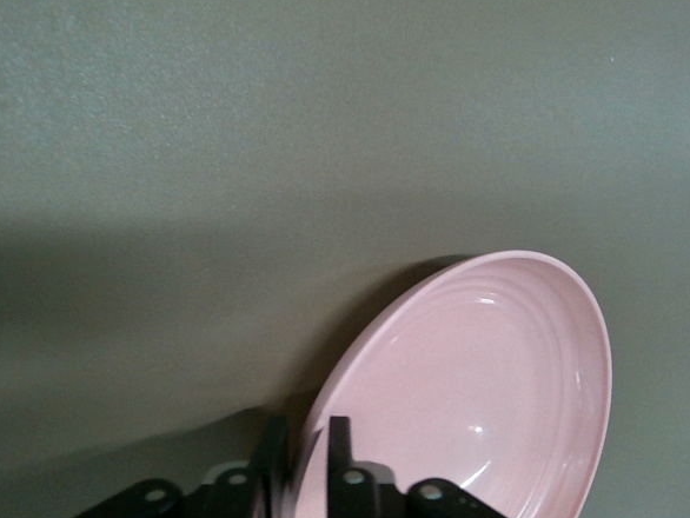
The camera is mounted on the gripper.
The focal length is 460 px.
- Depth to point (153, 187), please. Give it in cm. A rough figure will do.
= 14
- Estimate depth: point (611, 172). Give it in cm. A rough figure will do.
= 26
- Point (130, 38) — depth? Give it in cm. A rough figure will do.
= 13
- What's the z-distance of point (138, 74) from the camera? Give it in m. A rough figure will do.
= 0.13
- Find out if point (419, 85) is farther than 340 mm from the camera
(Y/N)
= N
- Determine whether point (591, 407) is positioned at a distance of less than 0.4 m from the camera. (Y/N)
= Y
